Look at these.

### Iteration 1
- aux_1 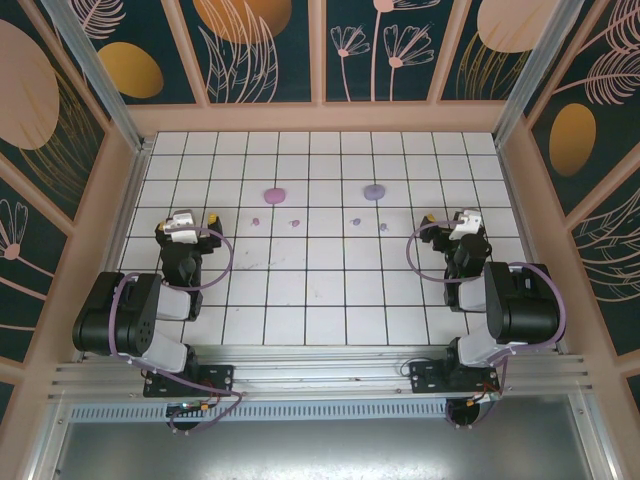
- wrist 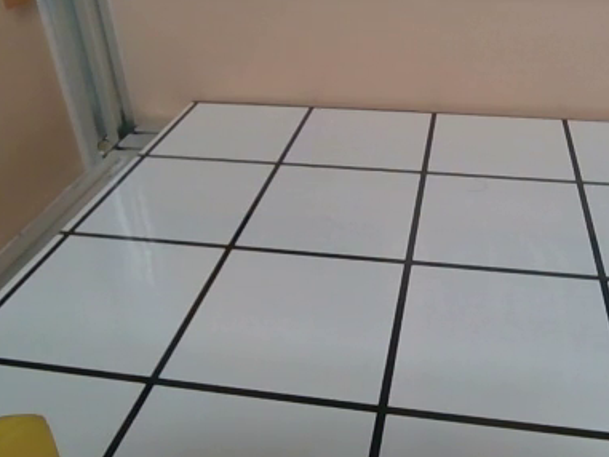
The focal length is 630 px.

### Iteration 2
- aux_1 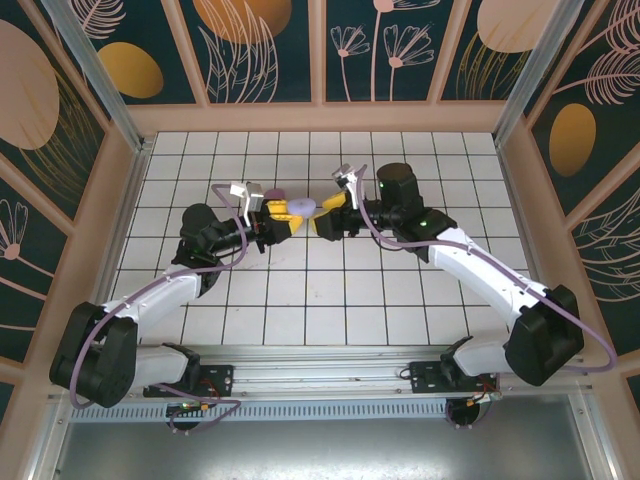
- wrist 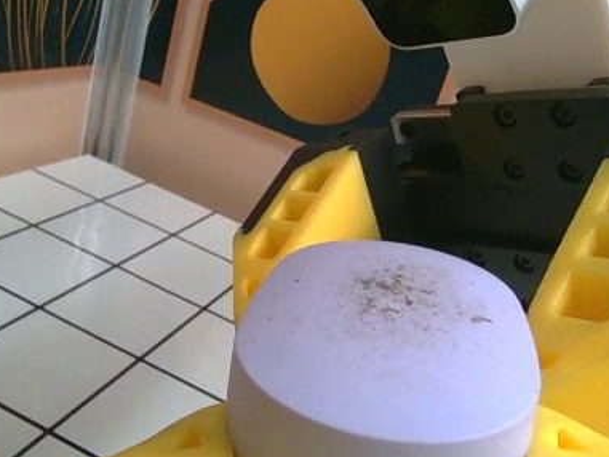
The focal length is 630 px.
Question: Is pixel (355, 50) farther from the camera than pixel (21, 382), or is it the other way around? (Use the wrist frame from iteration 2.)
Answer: Pixel (355, 50)

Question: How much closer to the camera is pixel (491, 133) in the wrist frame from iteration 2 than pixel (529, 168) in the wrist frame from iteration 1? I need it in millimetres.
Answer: 242 mm

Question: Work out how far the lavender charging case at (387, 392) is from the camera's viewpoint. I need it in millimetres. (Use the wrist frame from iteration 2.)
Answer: 69 mm

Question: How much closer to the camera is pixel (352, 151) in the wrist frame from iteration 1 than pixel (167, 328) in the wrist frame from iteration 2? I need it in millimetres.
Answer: 119 mm

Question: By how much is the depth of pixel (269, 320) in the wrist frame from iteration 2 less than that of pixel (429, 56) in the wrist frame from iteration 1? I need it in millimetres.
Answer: 395 mm

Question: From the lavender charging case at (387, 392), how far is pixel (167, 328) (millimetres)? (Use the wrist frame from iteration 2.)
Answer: 520 mm

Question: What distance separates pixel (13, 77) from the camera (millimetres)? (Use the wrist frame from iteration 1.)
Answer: 460 mm

